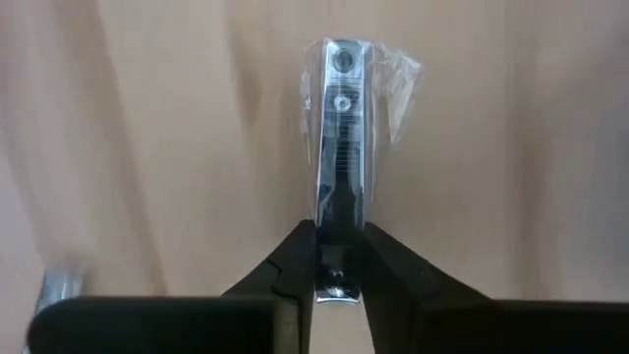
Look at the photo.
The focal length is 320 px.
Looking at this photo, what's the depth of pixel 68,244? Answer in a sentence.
Relative to the camera, pixel 68,244 sits at a depth of 4.9 inches.
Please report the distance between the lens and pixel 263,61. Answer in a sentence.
The distance from the camera to pixel 263,61 is 4.2 inches.
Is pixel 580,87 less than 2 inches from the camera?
No
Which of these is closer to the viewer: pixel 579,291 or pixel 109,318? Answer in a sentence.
Checking pixel 579,291 against pixel 109,318, the one with less depth is pixel 109,318.
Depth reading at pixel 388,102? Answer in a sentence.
From where the picture was taken, pixel 388,102 is about 4.1 inches away.
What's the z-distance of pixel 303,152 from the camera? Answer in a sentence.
The range from the camera to pixel 303,152 is 4.3 inches.
